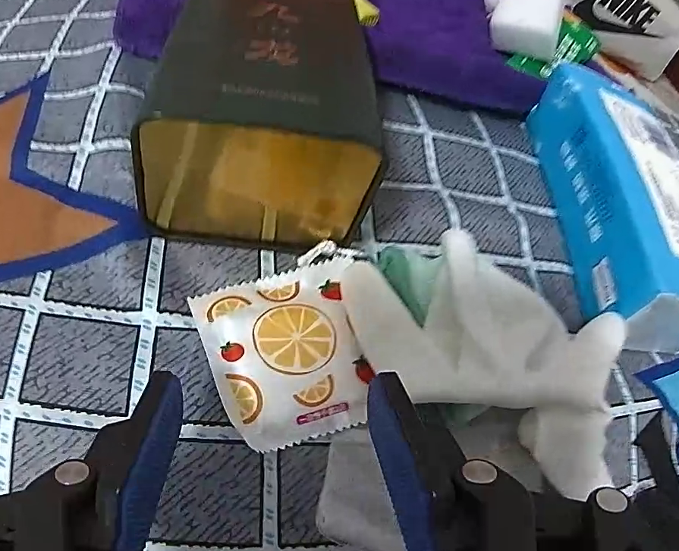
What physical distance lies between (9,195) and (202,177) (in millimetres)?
91

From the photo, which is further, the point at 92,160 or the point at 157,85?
the point at 92,160

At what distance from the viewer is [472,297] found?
0.530ft

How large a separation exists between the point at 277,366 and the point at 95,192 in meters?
0.10

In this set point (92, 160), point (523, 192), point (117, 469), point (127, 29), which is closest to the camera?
point (117, 469)

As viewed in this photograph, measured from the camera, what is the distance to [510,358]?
154 millimetres

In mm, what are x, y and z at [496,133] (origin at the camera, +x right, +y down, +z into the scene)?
(98, -85, 265)

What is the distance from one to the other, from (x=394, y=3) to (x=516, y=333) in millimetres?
285

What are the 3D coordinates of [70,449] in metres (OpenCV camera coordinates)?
(-0.081, 0.055, 0.119)

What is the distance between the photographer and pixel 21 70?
0.631 ft

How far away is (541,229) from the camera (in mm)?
233

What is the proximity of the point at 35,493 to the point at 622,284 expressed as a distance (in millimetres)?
221

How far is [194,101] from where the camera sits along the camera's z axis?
0.13 metres

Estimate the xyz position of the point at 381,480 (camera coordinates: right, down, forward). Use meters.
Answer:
(0.015, 0.067, 0.142)

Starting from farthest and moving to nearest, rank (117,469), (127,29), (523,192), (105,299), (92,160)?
(523,192)
(127,29)
(92,160)
(105,299)
(117,469)

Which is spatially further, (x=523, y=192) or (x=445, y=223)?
(x=523, y=192)

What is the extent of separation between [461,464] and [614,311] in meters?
0.15

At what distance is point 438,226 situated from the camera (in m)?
0.21

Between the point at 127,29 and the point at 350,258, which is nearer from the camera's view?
the point at 350,258

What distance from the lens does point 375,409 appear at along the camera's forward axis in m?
0.11

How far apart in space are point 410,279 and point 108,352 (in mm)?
108

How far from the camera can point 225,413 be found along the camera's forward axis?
141 mm

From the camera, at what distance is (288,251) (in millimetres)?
181
